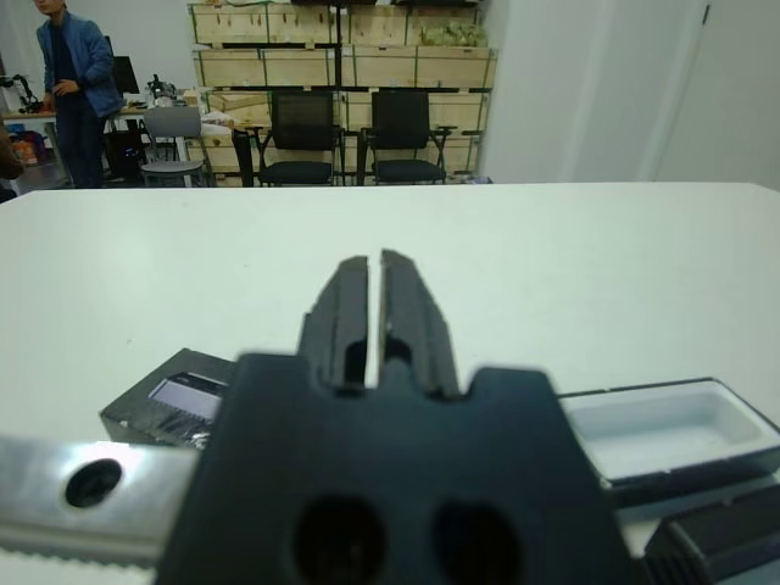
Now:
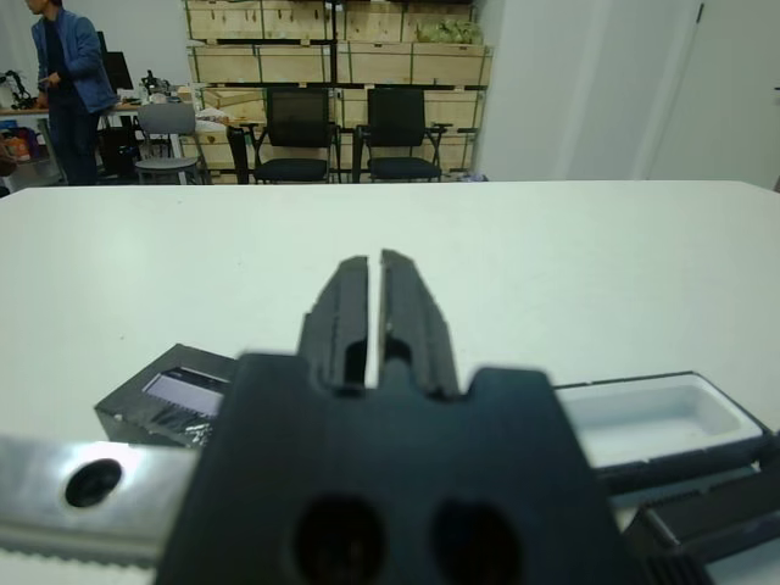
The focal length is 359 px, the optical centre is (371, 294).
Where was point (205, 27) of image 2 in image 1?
[211, 31]
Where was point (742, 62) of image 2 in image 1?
[749, 64]
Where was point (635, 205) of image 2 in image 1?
[645, 207]
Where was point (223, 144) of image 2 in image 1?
[228, 147]
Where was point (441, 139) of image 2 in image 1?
[446, 141]
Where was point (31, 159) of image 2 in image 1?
[38, 162]
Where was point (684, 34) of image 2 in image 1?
[689, 36]
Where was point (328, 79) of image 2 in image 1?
[332, 83]
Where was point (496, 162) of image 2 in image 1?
[501, 165]
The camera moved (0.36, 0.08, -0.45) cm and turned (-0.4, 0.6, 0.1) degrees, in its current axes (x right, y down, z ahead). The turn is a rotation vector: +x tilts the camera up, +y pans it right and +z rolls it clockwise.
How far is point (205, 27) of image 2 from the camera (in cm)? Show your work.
In image 1: (211, 31)
Lens distortion: small
Without the rotation = (211, 31) rotated by (0.4, -0.6, -0.1) degrees = (205, 26)
Disparity in y = 26 - 27 = -1 px, too small to triangulate
Depth by eye ≈ 247.2 cm
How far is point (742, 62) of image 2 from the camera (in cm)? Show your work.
In image 1: (749, 64)
Lens distortion: too large to triangulate
Depth by eye ≈ 180.7 cm
